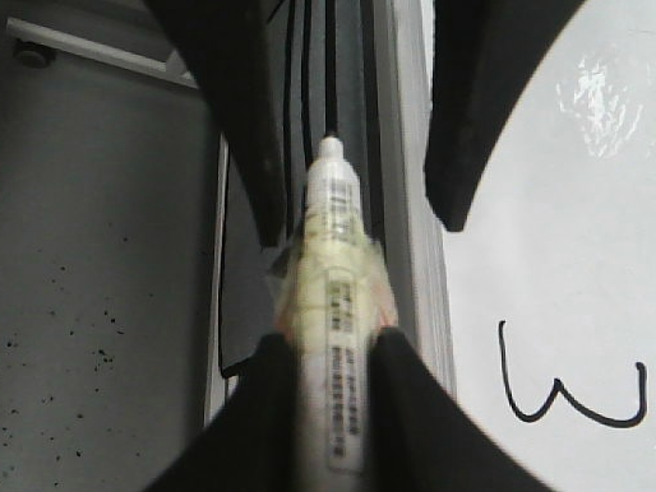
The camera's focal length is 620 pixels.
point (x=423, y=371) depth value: 0.098 meters.
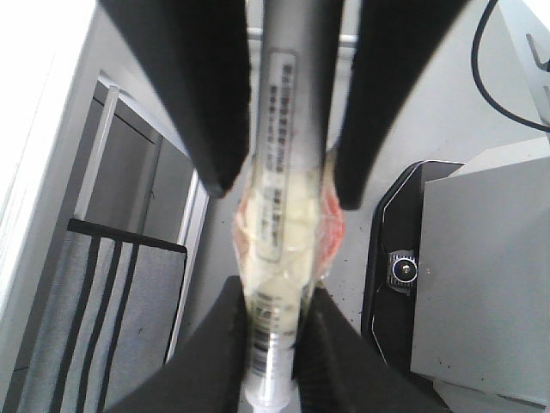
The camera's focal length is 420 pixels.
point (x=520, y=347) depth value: 0.510 meters.
